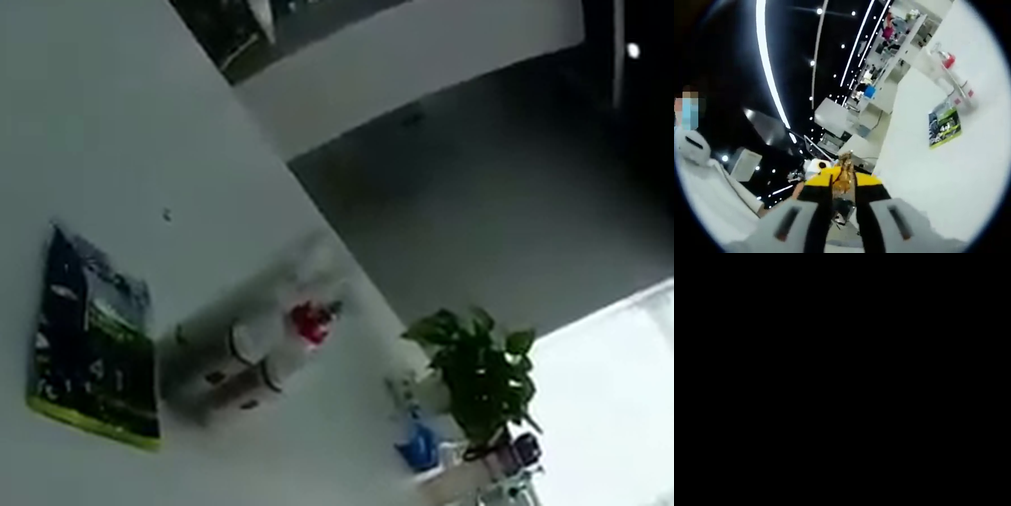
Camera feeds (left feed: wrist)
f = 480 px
From the lens, the potted plant near x=476, y=373 is about 106cm away.
The green poster near x=93, y=342 appears at a camera distance of 31cm.
In this photo, of the surface at x=197, y=21 and the surface at x=584, y=362, the one closer to the camera is the surface at x=584, y=362.
Ranking the surface at x=465, y=357 and the surface at x=546, y=36 by depth, the farther comes out as the surface at x=546, y=36.
From the viewpoint of this photo, the surface at x=481, y=487 is 88cm away.
The nearer to the camera, of the surface at x=456, y=206 and the surface at x=481, y=403, is the surface at x=481, y=403.
Taking depth into account, the green poster near x=93, y=342 and the surface at x=197, y=21 are 323cm apart.
The distance of the potted plant near x=476, y=373 from the surface at x=481, y=487 is about 27cm.
